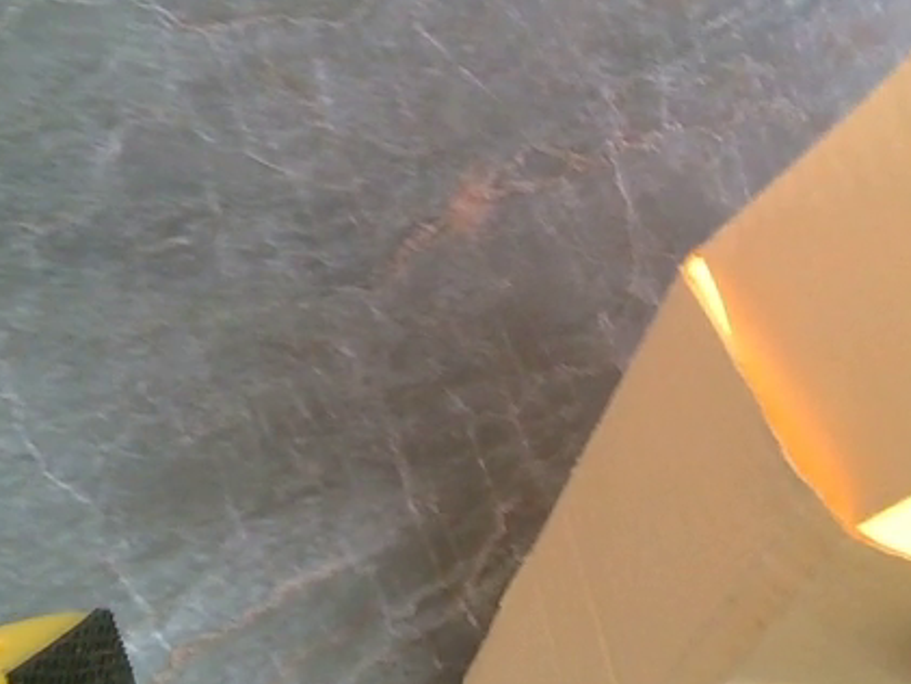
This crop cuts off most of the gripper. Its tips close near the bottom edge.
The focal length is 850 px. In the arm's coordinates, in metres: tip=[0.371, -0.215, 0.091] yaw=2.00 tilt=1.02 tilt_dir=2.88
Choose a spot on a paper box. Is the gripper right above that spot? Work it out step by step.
Paper box: at (706, 674)
Going straight down, the gripper lands at: (218, 628)
Error right in the picture ≈ 0.018 m
Error up in the picture ≈ -0.003 m
Picture right, in the arm's axes = (cos(yaw), sin(yaw)) = (cos(2.00), sin(2.00)) = (-0.416, 0.909)
Picture up, in the arm's axes = (-sin(yaw), cos(yaw)) = (-0.909, -0.416)
Move = error right × picture right + error up × picture up = 0.018 × (-0.416, 0.909) + (-0.003) × (-0.909, -0.416) = (-0.005, 0.018) m
Goal = tip + move = (0.371, -0.215) + (-0.005, 0.018) = (0.366, -0.197) m
Distance to move = √((-0.005)² + 0.018²) = 0.019 m
Lined up (within 0.02 m)? 0.019 < 0.02, so yes
